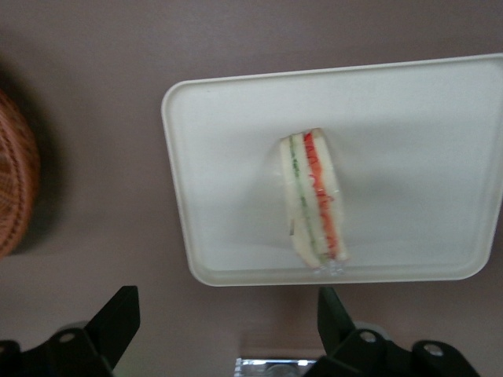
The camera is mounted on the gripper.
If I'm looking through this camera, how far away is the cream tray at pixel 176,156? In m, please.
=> 0.364 metres.
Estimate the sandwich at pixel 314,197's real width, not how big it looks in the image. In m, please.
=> 0.059 metres.
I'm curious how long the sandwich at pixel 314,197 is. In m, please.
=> 0.157 metres.
